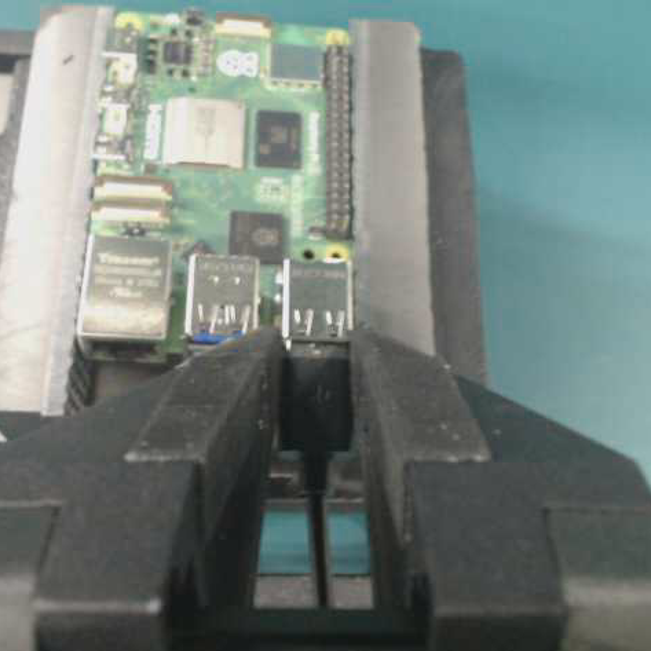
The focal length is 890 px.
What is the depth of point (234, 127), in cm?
20.3
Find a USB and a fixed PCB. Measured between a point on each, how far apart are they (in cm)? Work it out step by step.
USB: at (317, 391), depth ~ 16.8 cm
Fixed PCB: at (230, 165), depth ~ 19.7 cm
Offset in the image plane ~ 5.2 cm
Depth offset = 19.7 - 16.8 = 2.9 cm
Straight-line distance = sqrt(offset in the image plane**2 + depth offset**2) = sqrt(5.2**2 + 2.9**2) = 6.0 cm
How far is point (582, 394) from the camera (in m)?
0.245
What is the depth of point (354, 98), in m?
0.214
